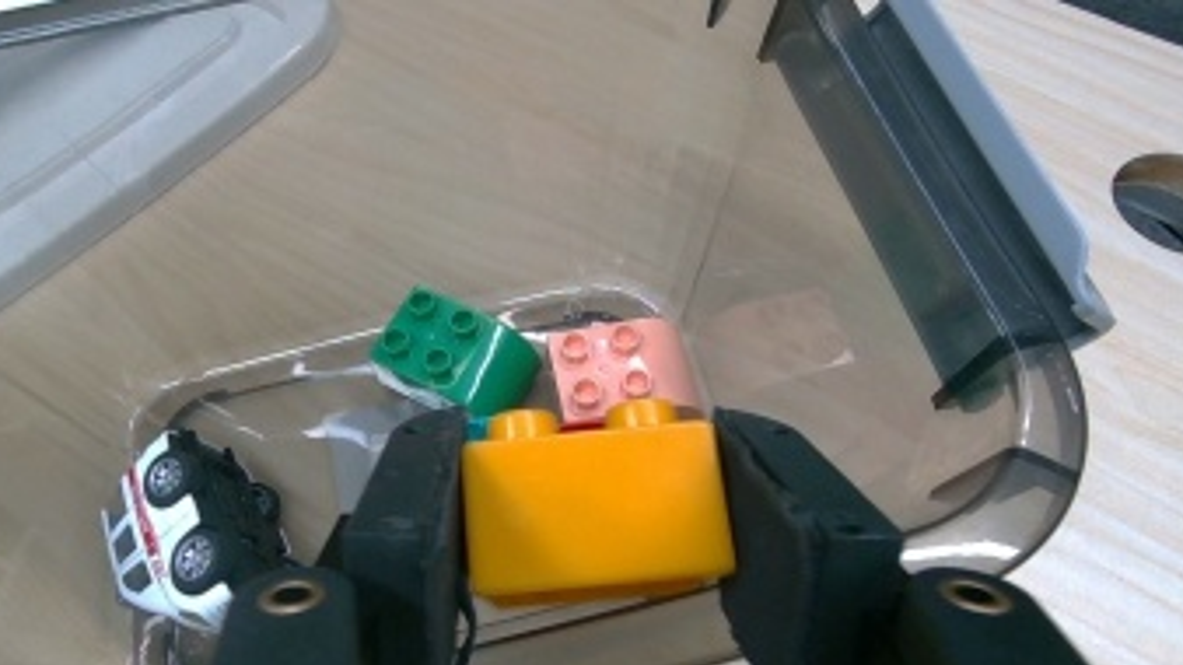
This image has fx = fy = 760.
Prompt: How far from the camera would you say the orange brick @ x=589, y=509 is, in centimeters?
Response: 9.3 cm

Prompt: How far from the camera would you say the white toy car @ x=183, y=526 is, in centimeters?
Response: 20.2 cm

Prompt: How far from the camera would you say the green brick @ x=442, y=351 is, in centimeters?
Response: 24.3 cm

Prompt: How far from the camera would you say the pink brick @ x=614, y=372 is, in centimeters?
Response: 23.8 cm

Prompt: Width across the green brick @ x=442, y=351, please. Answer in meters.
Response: 0.029 m

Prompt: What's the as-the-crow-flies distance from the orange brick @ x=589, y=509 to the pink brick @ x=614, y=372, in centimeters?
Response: 14.9 cm

